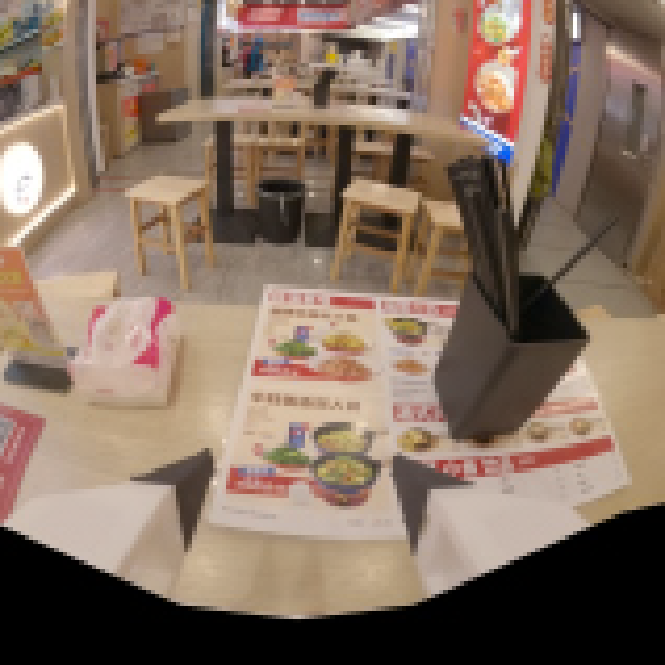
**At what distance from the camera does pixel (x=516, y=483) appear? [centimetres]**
27.5 cm

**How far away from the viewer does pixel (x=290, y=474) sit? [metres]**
0.271 m

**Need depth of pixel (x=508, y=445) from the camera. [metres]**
0.305 m

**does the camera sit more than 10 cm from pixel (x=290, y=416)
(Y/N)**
Y

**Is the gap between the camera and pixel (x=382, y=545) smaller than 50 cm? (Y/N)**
Y

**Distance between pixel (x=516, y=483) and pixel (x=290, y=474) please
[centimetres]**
19.7 cm

